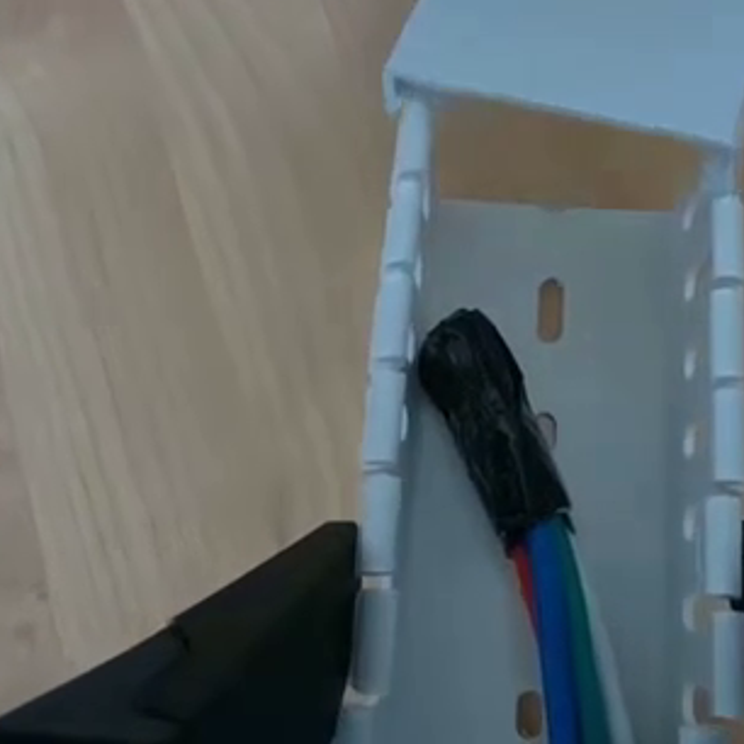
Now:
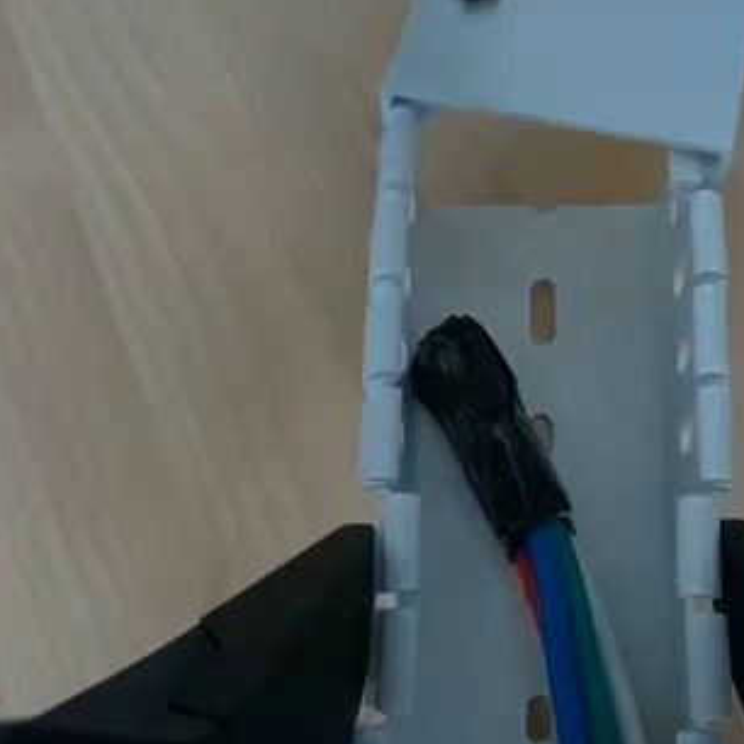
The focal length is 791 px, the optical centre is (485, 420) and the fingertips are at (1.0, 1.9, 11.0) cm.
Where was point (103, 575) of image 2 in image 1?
[161, 485]
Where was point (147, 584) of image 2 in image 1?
[203, 499]
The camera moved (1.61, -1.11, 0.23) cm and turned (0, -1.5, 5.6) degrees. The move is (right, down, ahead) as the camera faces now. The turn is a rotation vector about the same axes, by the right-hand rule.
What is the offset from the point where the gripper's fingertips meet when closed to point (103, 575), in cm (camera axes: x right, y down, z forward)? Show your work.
Match in image 1: (161, 485)
Lens distortion: small
Corrected for the turn = (161, 485) rotated by (0, 1.5, -5.6) degrees = (193, 514)
Shift in x = 193 - 103 = 90 px
Pixels from centre = 193 - 485 = -292 px
Depth = (focal length · move right - pixels from centre · move ahead) / shift = (791 · 1.61 - (-292) · 0.23) / 90 = (1273.51 - (-67.16)) / 90 = 1340.67 / 90 = 14.9 cm
Right of the camera = (x - centre x) · depth / focal length = (103 - 485) · 14.9 / 791 = -7.2 cm
Down from the camera = (y - centre y) · depth / focal length = (575 - 420) · 14.9 / 791 = 2.9 cm
From the fingertips = (right, down, depth) - fingertips = (-7.2, 2.9, 14.9) - (1.0, 1.9, 11.0) = (-8.2, 1.0, 3.9) cm
Would the fingertips close on that exact spot? no
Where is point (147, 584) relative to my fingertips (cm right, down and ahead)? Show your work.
Match in image 1: (203, 499)
Lens distortion: small
Corrected for the turn = (203, 499) rotated by (0, 1.5, -5.6) degrees = (235, 524)
Shift in x = 235 - 147 = 88 px
Pixels from centre = 235 - 485 = -250 px
Depth = (focal length · move right - pixels from centre · move ahead) / shift = (791 · 1.61 - (-250) · 0.23) / 88 = (1273.51 - (-57.5)) / 88 = 1331.01 / 88 = 15.1 cm
Right of the camera = (x - centre x) · depth / focal length = (147 - 485) · 15.1 / 791 = -6.5 cm
Down from the camera = (y - centre y) · depth / focal length = (584 - 420) · 15.1 / 791 = 3.1 cm
From the fingertips = (right, down, depth) - fingertips = (-6.5, 3.1, 15.1) - (1.0, 1.9, 11.0) = (-7.5, 1.2, 4.1) cm
Would the fingertips close on that exact spot? no
